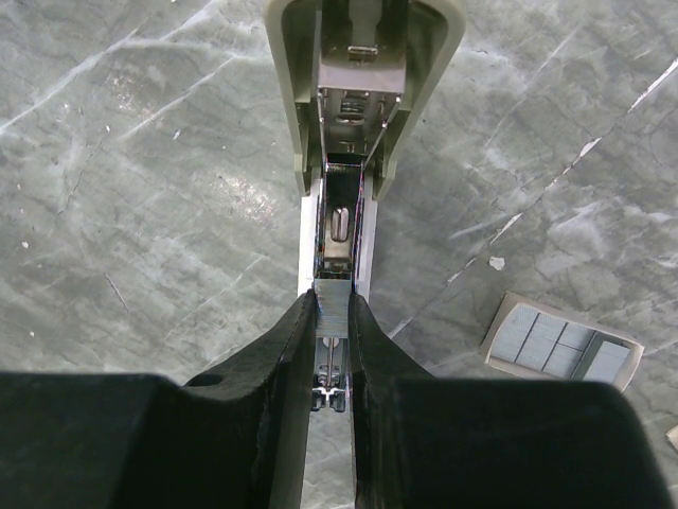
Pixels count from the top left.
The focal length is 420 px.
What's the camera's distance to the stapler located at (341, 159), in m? 0.130m from the camera.
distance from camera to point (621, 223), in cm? 16.8cm.
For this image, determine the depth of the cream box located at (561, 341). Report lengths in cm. Roughly 17.5cm.
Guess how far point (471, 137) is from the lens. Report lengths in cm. Around 16.3cm.
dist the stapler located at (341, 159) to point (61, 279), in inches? 5.8in
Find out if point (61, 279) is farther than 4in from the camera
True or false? True.
